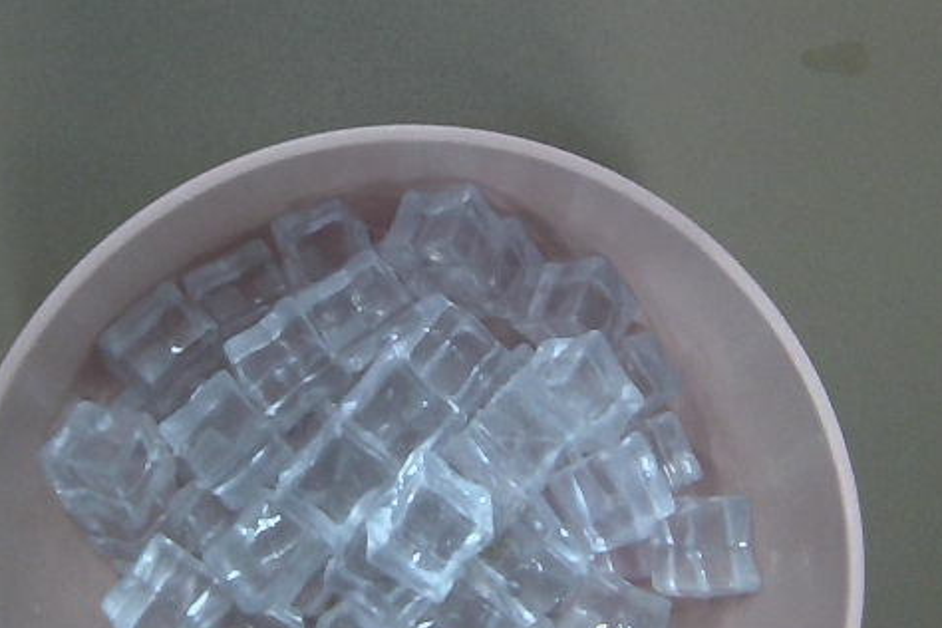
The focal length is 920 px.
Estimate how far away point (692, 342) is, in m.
0.237
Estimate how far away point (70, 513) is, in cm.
23.2
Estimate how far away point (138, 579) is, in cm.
23.3
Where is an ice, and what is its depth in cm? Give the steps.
Pixel: (702, 549)
Opposite edges: (652, 547), (752, 547)
Span in the image = 752 - 652 = 100 px
Physical span ≈ 2.5 cm
Distance = focal length × physical span / span in the image = 920 × 2.5 / 100 = 23.0 cm
